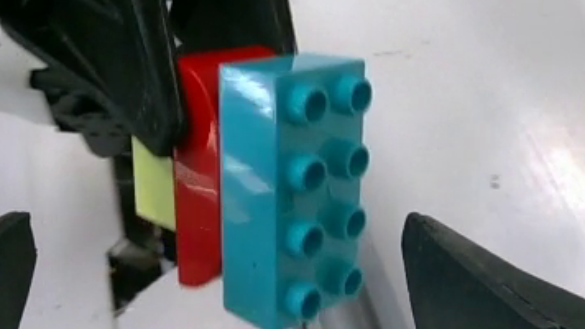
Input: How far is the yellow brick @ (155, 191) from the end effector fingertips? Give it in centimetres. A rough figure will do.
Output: Distance from the fingertips to the yellow brick @ (155, 191): 3 centimetres.
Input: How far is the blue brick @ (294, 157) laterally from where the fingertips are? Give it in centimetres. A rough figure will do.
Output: The side-to-side move that centers the gripper on the blue brick @ (294, 157) is 2 centimetres to the right.
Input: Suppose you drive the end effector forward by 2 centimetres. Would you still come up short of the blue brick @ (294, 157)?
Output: no
